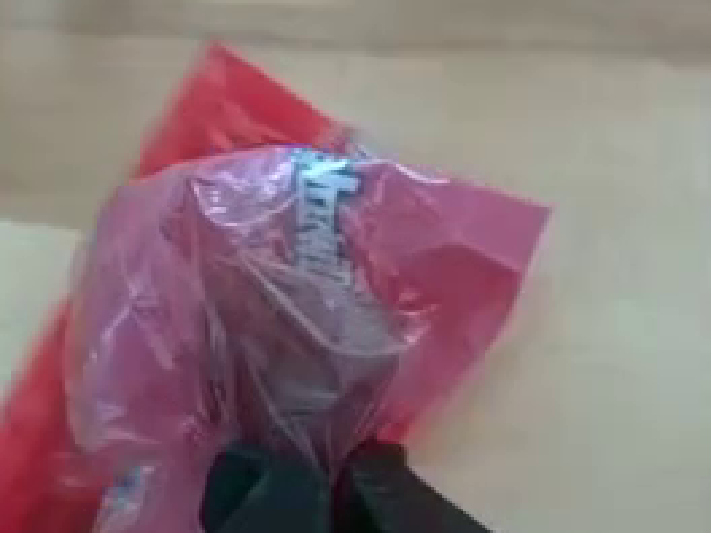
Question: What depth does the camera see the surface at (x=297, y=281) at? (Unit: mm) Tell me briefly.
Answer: Estimated at 111 mm.

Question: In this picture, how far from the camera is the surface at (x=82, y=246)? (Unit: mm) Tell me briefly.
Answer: The surface at (x=82, y=246) sits about 157 mm away.

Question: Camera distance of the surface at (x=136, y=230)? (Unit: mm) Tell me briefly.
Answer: Roughly 119 mm.

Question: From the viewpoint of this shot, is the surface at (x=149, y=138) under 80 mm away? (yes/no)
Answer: no

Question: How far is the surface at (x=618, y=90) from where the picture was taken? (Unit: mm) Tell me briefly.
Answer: I'd say 147 mm.

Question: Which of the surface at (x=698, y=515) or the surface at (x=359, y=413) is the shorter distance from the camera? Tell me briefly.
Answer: The surface at (x=359, y=413) is closer.

